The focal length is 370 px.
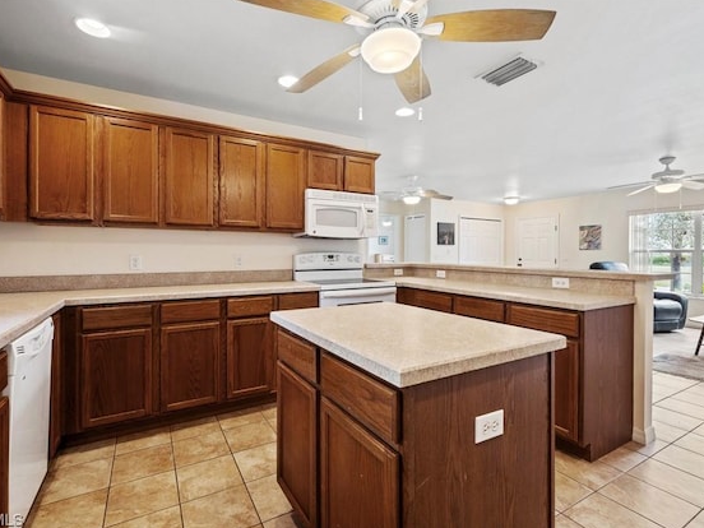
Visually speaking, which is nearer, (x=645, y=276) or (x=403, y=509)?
(x=403, y=509)

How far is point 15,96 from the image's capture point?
2.35 meters

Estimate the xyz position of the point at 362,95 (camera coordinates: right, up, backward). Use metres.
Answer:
(0.09, 1.38, -3.02)

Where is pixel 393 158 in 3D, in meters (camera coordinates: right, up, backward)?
(0.57, 1.45, -5.10)

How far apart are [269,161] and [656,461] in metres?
3.46

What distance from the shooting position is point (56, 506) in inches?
68.3

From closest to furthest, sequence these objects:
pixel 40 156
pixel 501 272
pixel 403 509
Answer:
pixel 403 509
pixel 40 156
pixel 501 272

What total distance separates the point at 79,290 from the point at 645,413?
4.03m

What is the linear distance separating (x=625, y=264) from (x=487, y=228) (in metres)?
2.86

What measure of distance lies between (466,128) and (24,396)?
4.02 metres

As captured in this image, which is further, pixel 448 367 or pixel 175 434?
pixel 175 434

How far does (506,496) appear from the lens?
46.5 inches

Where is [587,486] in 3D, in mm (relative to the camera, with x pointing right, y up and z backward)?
(1237, -1173, -1969)

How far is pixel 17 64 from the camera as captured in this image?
249cm

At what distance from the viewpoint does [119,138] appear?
8.78 feet

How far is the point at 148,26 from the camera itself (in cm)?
210

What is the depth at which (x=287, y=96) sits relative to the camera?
3.05 metres

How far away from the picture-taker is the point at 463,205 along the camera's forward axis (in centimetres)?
858

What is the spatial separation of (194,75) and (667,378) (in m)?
4.98

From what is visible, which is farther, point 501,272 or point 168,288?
point 501,272

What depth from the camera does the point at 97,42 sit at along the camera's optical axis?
88.8 inches

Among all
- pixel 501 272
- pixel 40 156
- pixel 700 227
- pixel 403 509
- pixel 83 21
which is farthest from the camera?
pixel 700 227

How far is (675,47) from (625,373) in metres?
2.06
